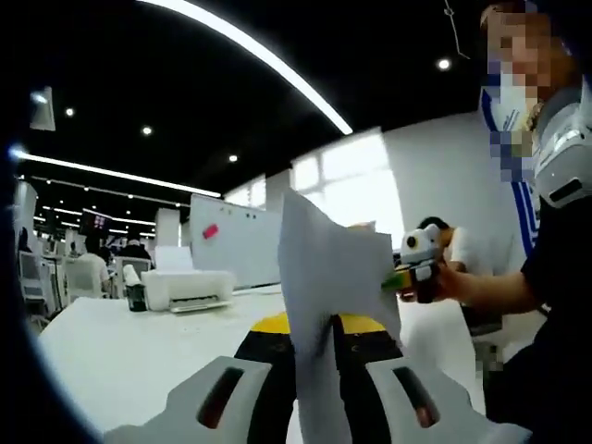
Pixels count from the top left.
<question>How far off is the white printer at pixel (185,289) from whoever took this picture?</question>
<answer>Maybe 62.1 cm.</answer>
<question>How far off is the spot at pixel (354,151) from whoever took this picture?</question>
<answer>Maybe 284.9 cm.</answer>
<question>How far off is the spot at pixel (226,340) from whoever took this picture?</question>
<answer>Maybe 35.6 cm.</answer>
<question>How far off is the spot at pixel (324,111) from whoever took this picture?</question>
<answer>Maybe 200.0 cm.</answer>
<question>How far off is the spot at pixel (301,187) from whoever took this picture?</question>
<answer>Maybe 327.0 cm.</answer>
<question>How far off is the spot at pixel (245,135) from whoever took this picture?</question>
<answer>Maybe 274.5 cm.</answer>
